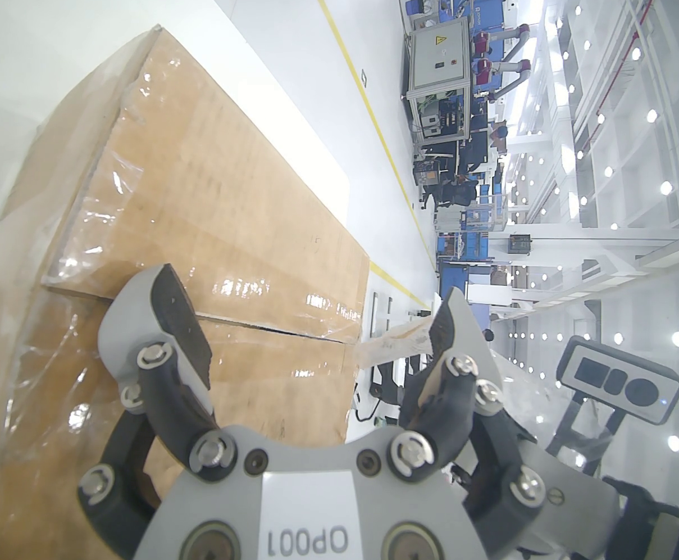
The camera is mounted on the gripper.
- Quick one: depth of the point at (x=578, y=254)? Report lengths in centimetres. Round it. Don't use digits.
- six hundred seventy-five centimetres
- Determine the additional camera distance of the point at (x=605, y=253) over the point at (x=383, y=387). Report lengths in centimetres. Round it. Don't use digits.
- three hundred forty-three centimetres
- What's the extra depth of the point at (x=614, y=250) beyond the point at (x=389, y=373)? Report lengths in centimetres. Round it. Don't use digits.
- three hundred thirty-six centimetres
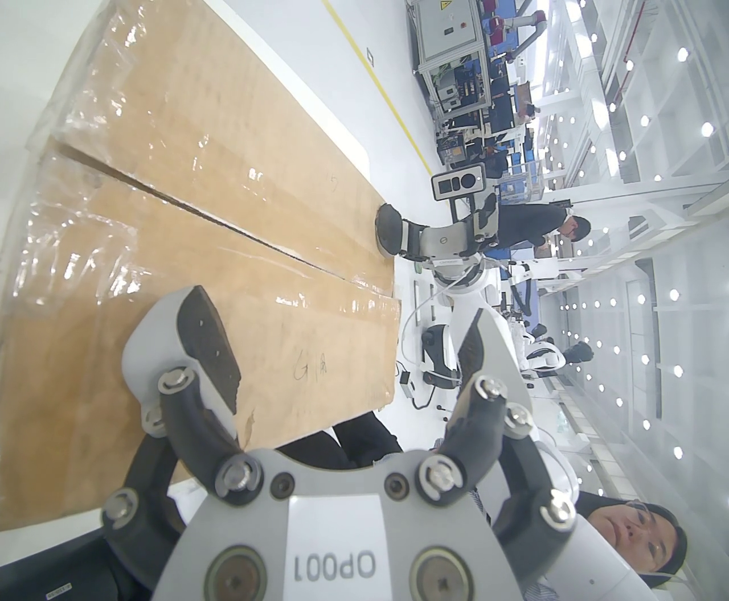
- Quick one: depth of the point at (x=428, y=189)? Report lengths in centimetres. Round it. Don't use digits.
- three hundred eighty-seven centimetres
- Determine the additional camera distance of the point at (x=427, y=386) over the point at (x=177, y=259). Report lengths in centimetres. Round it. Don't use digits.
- three hundred nine centimetres
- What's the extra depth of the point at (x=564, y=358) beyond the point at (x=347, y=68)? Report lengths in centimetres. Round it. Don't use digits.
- thirty-nine centimetres
